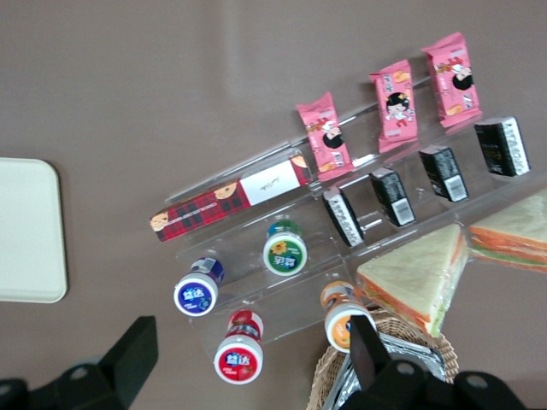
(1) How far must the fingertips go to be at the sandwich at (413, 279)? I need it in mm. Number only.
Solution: 271
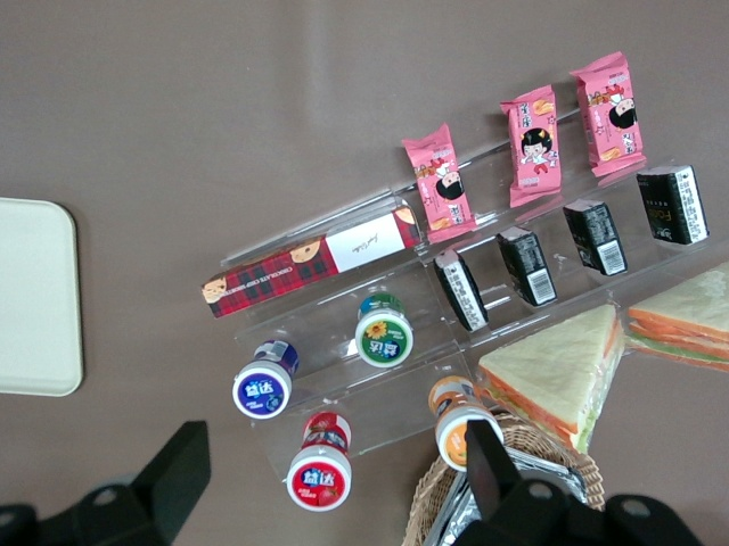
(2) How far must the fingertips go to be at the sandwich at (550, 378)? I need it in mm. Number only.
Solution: 273
